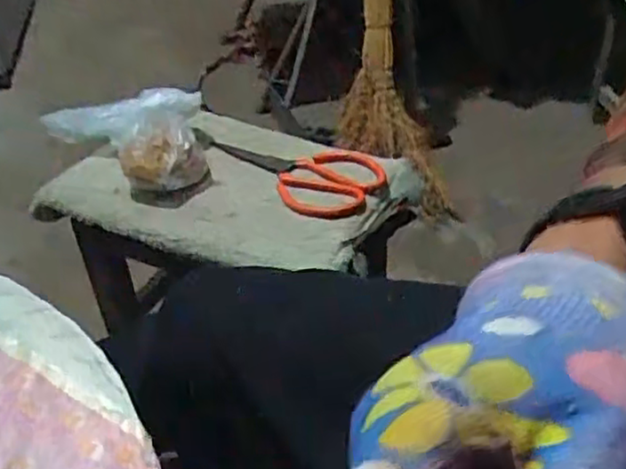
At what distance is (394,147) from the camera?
113.7 centimetres

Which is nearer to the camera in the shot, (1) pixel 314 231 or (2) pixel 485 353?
(2) pixel 485 353

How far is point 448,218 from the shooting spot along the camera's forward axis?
1.121 m

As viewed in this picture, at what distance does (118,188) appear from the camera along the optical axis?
0.695 m

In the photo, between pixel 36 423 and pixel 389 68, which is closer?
pixel 36 423

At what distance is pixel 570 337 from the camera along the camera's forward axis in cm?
18.7

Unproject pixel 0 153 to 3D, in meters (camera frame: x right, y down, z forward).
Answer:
(-0.579, -0.151, 1.299)

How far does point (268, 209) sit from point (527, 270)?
1.508 feet

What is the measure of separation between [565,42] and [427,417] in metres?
1.249

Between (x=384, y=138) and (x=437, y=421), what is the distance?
98.5 cm

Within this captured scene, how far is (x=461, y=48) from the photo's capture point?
1.205 meters

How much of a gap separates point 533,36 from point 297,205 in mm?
767

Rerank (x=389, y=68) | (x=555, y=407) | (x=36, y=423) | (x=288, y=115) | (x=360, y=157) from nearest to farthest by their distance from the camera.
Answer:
(x=555, y=407) < (x=36, y=423) < (x=360, y=157) < (x=389, y=68) < (x=288, y=115)

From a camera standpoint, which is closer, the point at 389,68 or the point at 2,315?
the point at 2,315

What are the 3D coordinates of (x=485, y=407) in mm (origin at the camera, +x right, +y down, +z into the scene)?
(43, 43, 173)

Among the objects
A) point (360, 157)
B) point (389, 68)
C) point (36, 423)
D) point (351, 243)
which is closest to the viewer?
point (36, 423)

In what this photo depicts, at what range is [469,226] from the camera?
110.7 cm

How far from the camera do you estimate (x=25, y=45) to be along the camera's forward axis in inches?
68.58

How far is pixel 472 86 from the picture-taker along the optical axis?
127.8cm

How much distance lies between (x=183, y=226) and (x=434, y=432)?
0.509m

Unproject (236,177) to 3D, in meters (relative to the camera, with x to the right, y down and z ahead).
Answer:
(-0.078, -0.058, 0.706)

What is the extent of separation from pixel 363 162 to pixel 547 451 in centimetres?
55.8

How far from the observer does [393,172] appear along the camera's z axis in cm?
69.8
